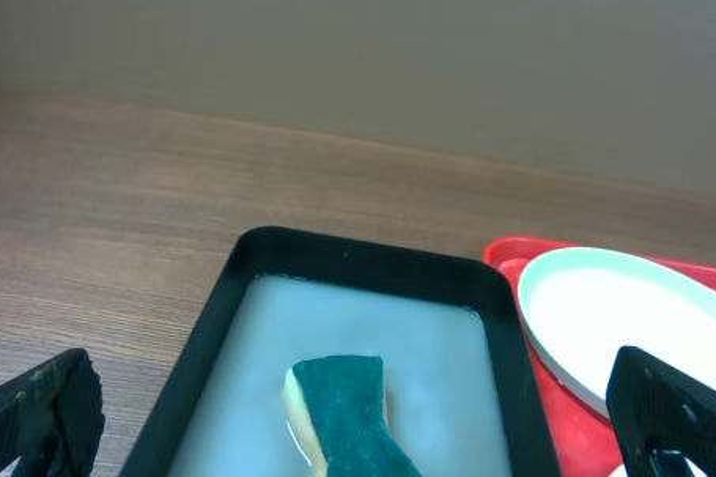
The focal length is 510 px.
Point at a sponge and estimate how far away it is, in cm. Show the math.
Position in the image: (334, 391)
Opposite edges: (295, 440), (385, 410)
Apparent size = sqrt((385 - 295)^2 + (440 - 410)^2) = 95 px
Physical size: about 4.8 cm
Depth = focal length * physical size / apparent size = 510 * 4.8 / 95 = 25.8 cm
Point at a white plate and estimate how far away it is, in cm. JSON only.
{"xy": [603, 301], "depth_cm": 40.2}
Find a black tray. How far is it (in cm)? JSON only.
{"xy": [328, 258], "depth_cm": 36.7}
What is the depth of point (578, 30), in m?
0.55
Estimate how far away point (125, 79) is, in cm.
62.0
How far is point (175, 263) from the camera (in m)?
0.38
